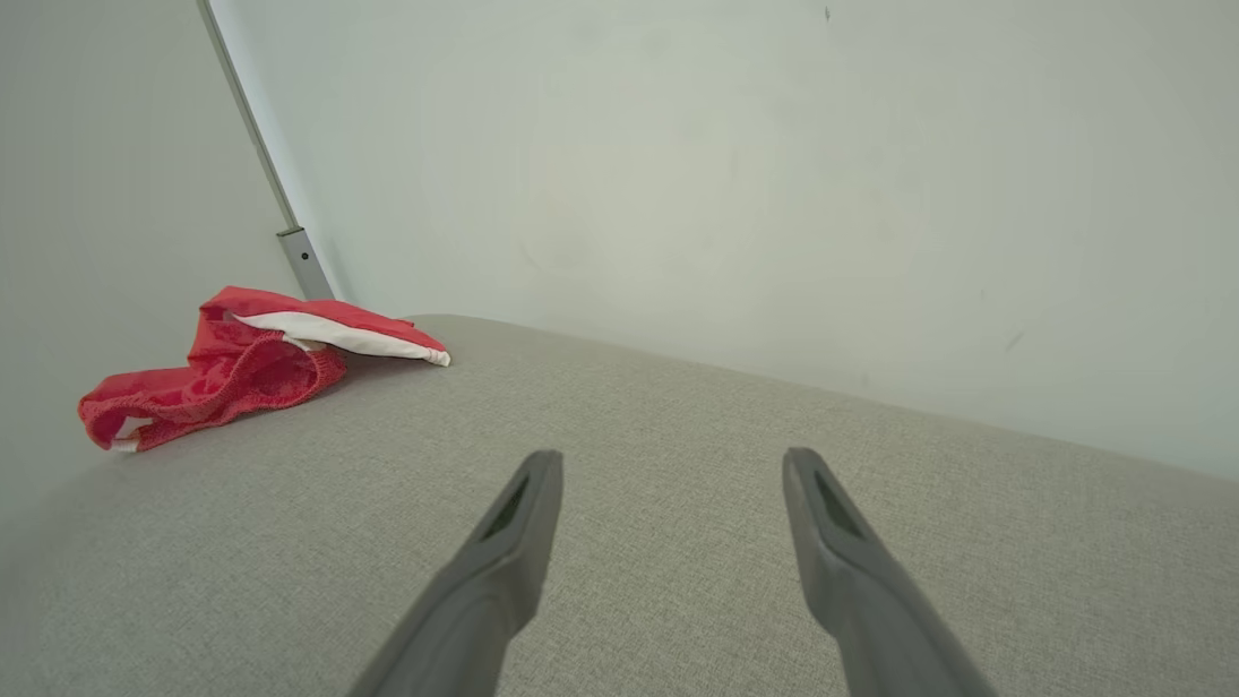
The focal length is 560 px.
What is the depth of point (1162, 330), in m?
0.395
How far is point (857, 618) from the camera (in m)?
0.075
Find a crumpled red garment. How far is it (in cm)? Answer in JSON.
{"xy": [212, 372], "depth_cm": 42.2}
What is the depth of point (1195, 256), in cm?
36.5
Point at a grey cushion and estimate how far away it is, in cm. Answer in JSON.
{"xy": [1098, 588], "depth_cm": 23.2}
